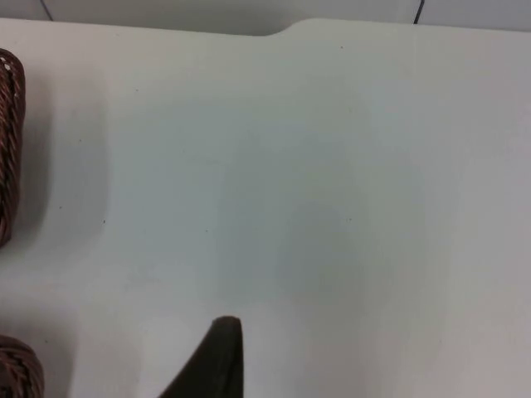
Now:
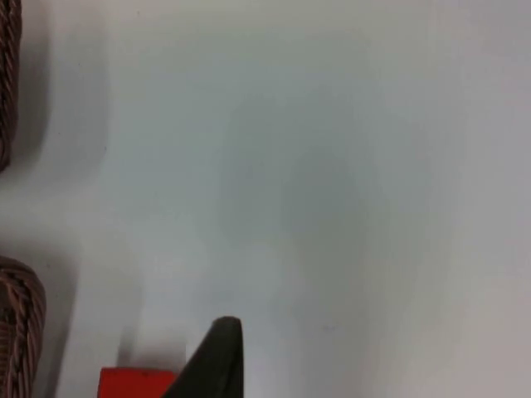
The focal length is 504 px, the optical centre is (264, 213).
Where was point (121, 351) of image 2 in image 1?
out of view
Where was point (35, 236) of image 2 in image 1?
[34, 311]
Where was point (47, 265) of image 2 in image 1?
[45, 340]
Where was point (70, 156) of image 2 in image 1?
[70, 229]
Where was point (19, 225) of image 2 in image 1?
[18, 299]
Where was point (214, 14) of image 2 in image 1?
[209, 90]
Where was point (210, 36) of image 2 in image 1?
[206, 111]
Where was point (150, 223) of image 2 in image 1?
[148, 294]
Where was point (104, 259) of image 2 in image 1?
[103, 332]
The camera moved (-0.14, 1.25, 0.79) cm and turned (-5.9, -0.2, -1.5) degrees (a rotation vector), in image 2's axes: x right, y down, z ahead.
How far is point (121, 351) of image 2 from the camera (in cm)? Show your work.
Same point in image 1: out of view, so can't triangulate
Depth ~ 37.9 cm
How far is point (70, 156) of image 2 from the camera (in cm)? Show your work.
Same point in image 1: (70, 229)
Lens distortion: small
Corrected for the turn = (70, 229) rotated by (5.9, 0.2, 1.5) degrees = (72, 172)
Parallax in y = 172 - 156 = 16 px
Pixels from centre = 172 - 213 = -41 px
Depth = (focal length * move down - pixels from centre * move ahead) / parallax = (504 * 1.25 - (-41) * 0.79) / 16 = (630 - (-32.39)) / 16 = 662.39 / 16 = 41.4 cm
